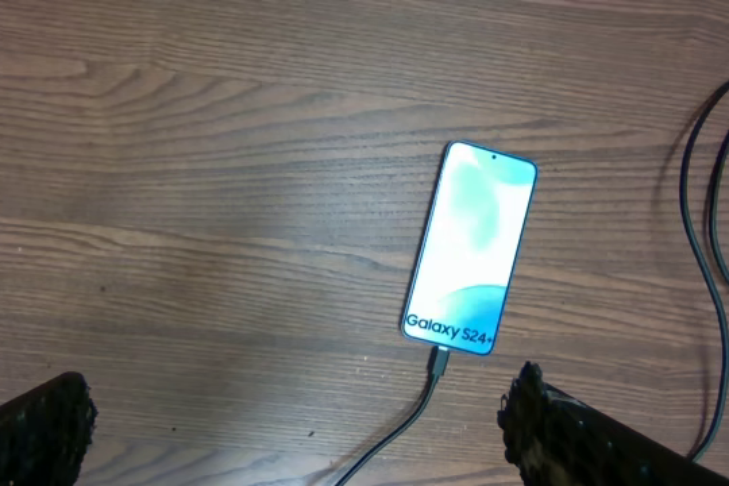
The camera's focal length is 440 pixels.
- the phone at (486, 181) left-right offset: Right: 14.0 centimetres
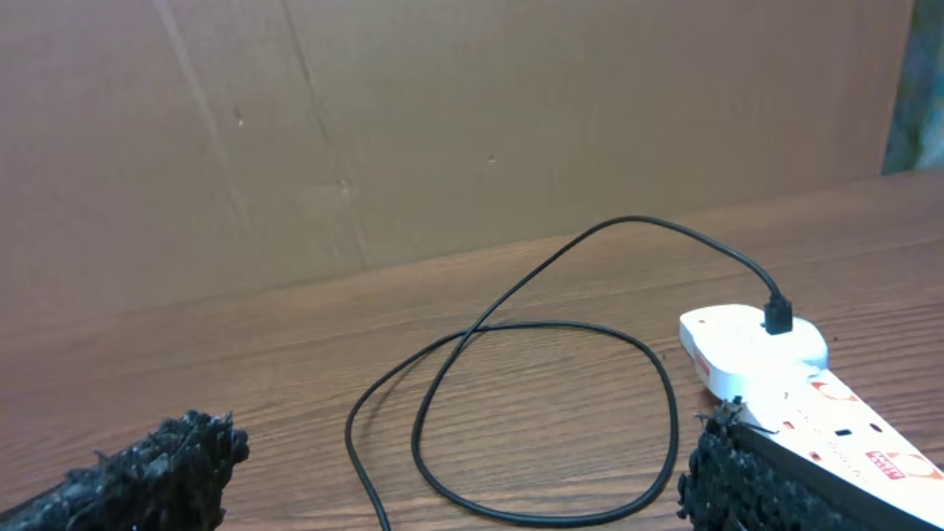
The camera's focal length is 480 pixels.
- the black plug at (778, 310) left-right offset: Right: 18.1 centimetres
